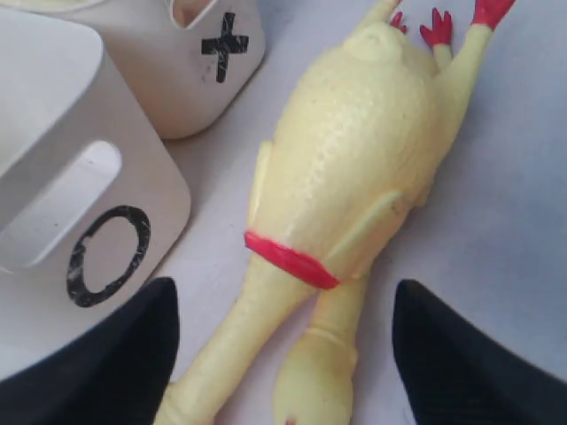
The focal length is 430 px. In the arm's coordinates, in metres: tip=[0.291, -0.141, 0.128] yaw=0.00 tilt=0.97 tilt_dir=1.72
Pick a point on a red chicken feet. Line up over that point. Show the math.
Red chicken feet: at (439, 34)
Where the gripper would land: (331, 380)
Error right in the picture: about 0.105 m
Error up in the picture: about 0.283 m
Picture right, in the arm's axes = (cos(yaw), sin(yaw)) = (cos(0.00), sin(0.00)) = (1.000, 0.000)
Picture up, in the arm's axes = (-sin(yaw), cos(yaw)) = (0.000, 1.000)
Move = error right * picture right + error up * picture up = 0.105 * (1.000, 0.000) + 0.283 * (0.000, 1.000) = (0.105, 0.283) m
New position = tip + move = (0.291, -0.141) + (0.105, 0.283) = (0.396, 0.142) m
Length of the move = sqrt(0.105^2 + 0.283^2) = 0.302 m
Lined up before the move (within 0.02 m)? 0.302 >= 0.02, so no
